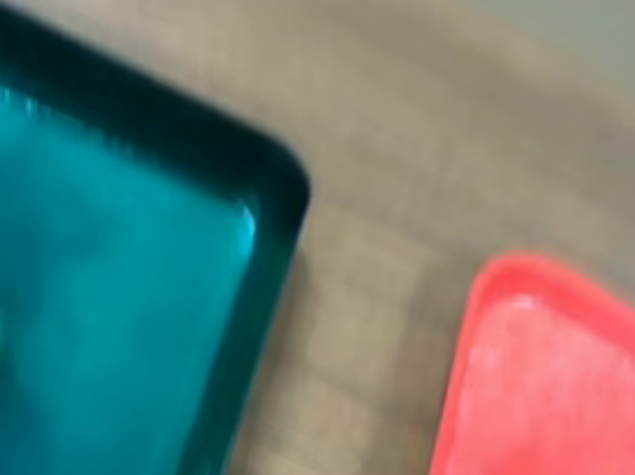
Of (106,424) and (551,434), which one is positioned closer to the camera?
(106,424)

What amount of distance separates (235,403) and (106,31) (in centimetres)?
20.6

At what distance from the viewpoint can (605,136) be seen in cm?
49.9

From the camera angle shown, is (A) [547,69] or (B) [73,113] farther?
(A) [547,69]

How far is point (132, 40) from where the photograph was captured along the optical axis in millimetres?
361

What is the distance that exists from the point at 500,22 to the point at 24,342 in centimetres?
40.3

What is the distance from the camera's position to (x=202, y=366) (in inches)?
10.71

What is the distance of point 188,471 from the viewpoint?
0.242 metres

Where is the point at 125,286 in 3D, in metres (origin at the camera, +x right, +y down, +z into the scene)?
(-0.070, 0.018, 0.277)

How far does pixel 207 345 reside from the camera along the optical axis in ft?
0.910

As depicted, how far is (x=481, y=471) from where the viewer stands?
0.297m

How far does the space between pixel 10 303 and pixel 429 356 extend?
0.553 ft

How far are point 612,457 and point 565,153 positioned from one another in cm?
20.2

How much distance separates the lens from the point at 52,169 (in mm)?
293

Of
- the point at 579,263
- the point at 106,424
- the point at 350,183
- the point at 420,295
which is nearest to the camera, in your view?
the point at 106,424

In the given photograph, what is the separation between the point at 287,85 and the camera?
0.390m

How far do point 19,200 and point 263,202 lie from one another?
9.3 cm

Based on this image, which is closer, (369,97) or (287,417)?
(287,417)

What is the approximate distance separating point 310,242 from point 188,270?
0.206 feet

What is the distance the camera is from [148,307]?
0.907ft

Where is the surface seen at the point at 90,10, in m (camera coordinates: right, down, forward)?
(-0.108, -0.108, 0.362)

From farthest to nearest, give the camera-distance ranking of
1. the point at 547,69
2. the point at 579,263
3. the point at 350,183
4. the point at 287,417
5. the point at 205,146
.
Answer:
the point at 547,69 → the point at 579,263 → the point at 350,183 → the point at 205,146 → the point at 287,417

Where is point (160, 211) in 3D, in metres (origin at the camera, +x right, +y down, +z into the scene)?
(-0.062, -0.010, 0.304)
